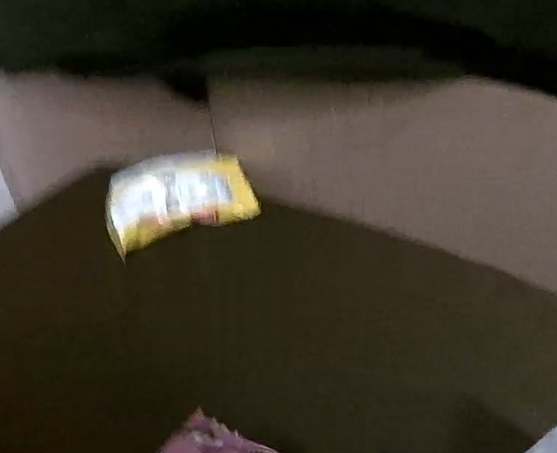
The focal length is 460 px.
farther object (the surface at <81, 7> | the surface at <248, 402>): the surface at <81, 7>
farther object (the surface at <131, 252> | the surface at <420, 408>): the surface at <131, 252>
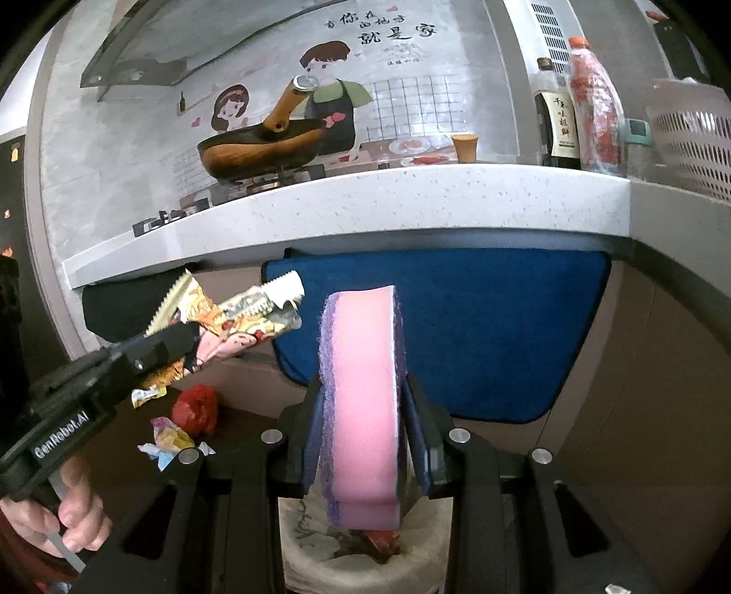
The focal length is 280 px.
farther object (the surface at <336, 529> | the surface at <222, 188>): the surface at <222, 188>
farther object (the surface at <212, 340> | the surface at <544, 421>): the surface at <544, 421>
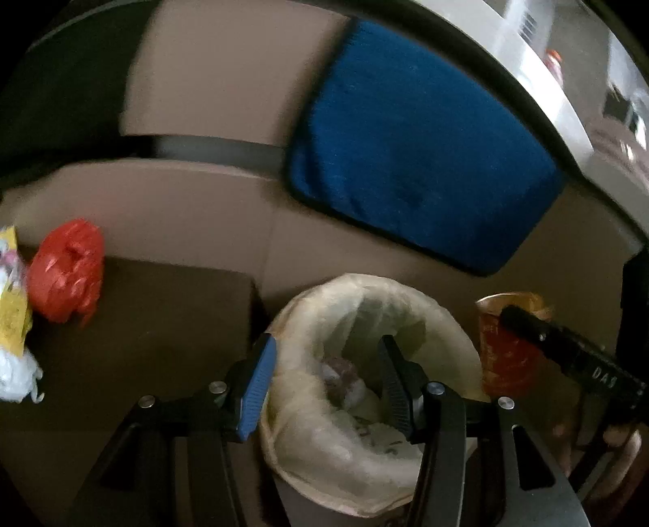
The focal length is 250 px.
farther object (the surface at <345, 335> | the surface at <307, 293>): the surface at <345, 335>
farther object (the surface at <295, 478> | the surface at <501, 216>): the surface at <501, 216>
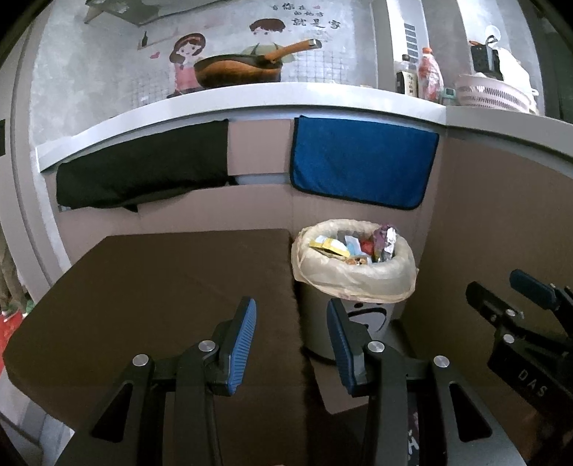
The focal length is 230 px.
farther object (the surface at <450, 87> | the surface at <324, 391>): the surface at <450, 87>
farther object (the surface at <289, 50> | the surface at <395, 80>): the surface at <395, 80>
